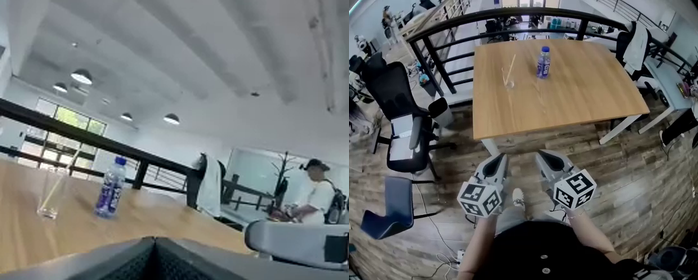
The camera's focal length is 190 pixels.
What is the direct line distance between the point at column 275, row 134 and the cup near column 49, row 204? Report lengths in feet.
About 20.0ft.
How far is the cup near column 49, row 204 from where the picture was taken? Report lengths in feet.
About 1.5ft.
Which is closest to the camera between the point at column 34, row 191 and the point at column 262, row 63?
The point at column 34, row 191.
Looking at this photo, what's the depth of the point at column 280, row 66? Report lengths in feet.
About 13.8ft.
nearer the camera? the point at column 310, row 119 or the point at column 117, row 186
The point at column 117, row 186.
Looking at this photo, what's the depth of the point at column 275, row 134? Report lengths in feet.
About 18.2ft.
Given 3ft, is the point at column 215, row 170 nearer the camera than that? Write 1 for yes and 0 for no.
0
How far apart, point to point, are the point at column 215, row 170 and the point at column 262, row 63? Report lengths in feet.
About 11.7ft.
